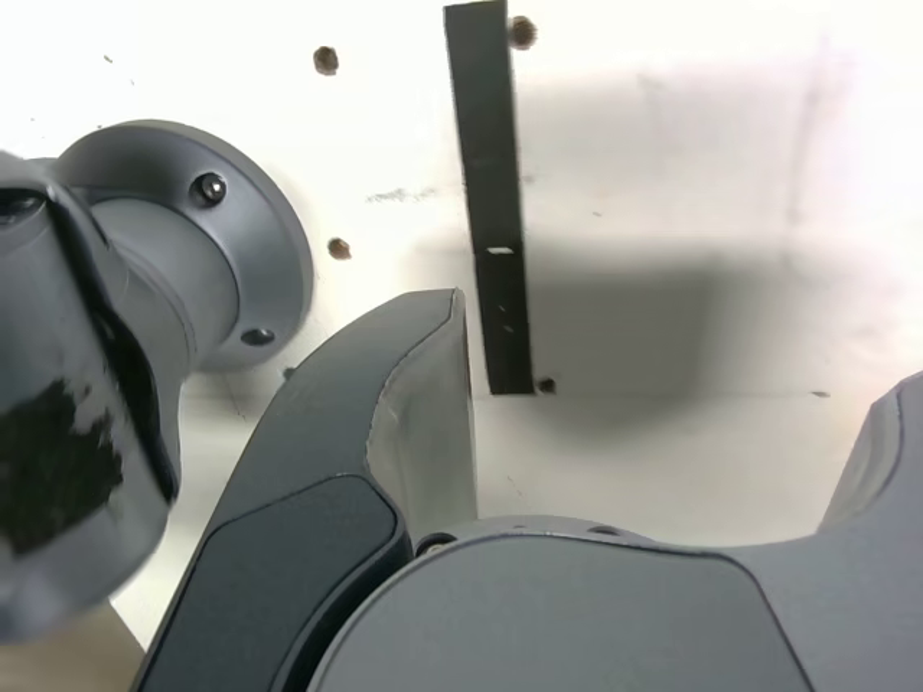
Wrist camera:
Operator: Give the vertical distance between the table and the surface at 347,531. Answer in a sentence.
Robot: Its height is 15.5 cm.
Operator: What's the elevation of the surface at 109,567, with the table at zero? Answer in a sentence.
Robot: Its height is 11.5 cm.
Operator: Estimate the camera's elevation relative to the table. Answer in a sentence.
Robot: The camera is at 19.8 cm.
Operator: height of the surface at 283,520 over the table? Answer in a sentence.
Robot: It's 15.4 cm up.
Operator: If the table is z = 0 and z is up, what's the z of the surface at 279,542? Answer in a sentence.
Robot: Its height is 15.7 cm.
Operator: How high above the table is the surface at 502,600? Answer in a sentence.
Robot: Its height is 16.5 cm.
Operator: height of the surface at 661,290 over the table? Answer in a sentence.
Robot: It's 0.0 cm up.
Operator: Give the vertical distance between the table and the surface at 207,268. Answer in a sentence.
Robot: It's 3.0 cm up.
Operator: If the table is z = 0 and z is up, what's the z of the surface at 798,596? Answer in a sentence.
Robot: Its height is 16.3 cm.
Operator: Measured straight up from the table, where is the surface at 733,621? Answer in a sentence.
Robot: It's 16.6 cm up.
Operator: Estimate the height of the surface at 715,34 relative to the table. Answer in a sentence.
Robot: It's 0.0 cm up.
